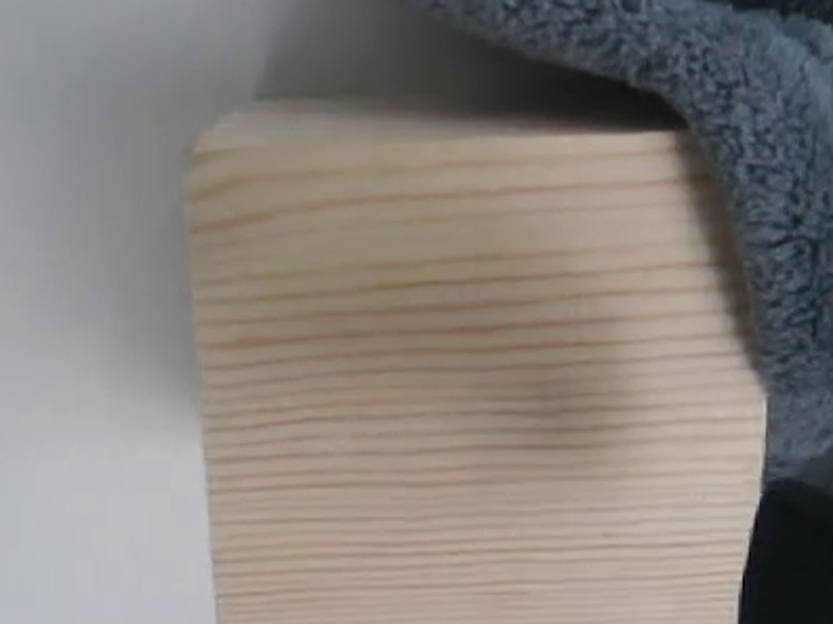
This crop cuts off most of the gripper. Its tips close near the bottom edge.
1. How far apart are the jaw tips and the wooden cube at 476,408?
Approx. 3.8 centimetres.
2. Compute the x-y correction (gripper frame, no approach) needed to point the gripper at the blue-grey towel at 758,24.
5.4 centimetres to the right and 6.2 centimetres up.
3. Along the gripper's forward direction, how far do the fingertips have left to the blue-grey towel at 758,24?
Approx. 4.1 centimetres.
